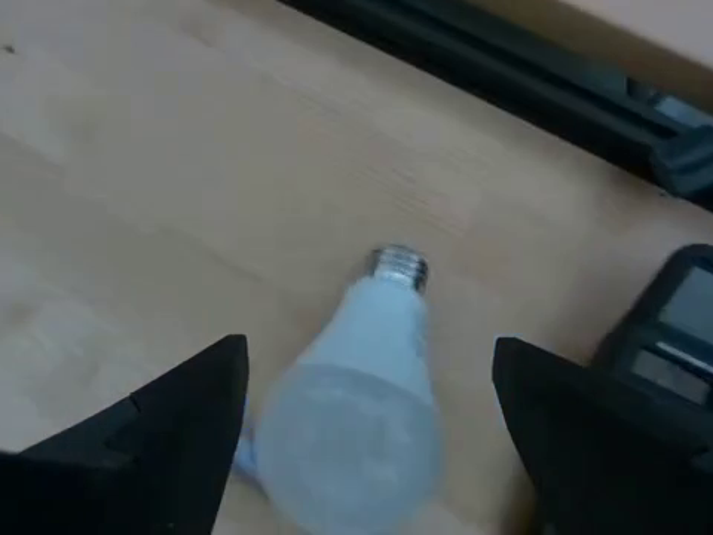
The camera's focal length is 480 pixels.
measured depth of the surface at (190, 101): 23 centimetres
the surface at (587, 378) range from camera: 8 centimetres
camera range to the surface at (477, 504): 20 centimetres
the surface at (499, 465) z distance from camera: 20 centimetres
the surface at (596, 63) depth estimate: 26 centimetres
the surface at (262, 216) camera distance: 22 centimetres
